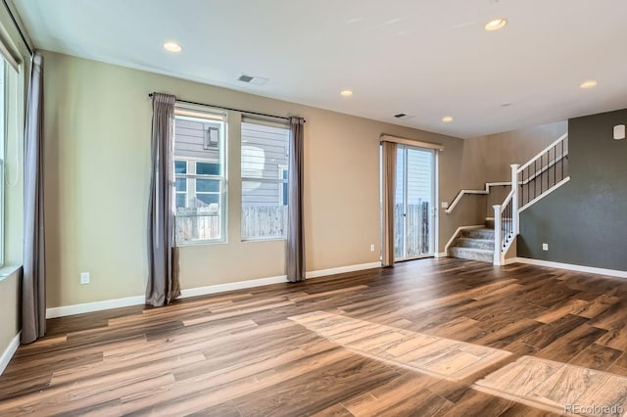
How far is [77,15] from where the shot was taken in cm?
265

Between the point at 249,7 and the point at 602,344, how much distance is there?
4038mm

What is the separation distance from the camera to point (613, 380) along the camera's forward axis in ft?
6.90

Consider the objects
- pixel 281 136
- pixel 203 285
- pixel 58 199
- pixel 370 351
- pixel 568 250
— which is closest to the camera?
pixel 370 351

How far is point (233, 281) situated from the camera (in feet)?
14.3

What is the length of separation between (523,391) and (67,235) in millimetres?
4262

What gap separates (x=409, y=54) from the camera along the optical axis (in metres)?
3.27

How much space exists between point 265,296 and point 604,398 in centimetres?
322

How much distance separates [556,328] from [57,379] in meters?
4.16

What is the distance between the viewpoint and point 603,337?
2797 millimetres

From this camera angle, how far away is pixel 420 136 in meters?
6.58

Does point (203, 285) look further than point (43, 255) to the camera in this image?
Yes

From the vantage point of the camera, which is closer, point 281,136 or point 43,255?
point 43,255

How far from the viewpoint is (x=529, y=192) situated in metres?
7.33

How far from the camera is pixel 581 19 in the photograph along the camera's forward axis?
2.63 m

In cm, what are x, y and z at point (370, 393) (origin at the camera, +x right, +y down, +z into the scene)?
(36, 117, 198)

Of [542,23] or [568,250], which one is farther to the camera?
[568,250]

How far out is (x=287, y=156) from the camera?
4.85 metres

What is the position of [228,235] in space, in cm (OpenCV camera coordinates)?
(-116, 37, 430)

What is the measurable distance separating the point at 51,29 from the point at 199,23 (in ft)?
4.54

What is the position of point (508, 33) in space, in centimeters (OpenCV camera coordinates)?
(179, -160, 288)

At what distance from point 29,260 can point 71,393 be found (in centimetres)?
138

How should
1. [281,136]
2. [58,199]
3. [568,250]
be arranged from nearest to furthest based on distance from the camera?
1. [58,199]
2. [281,136]
3. [568,250]
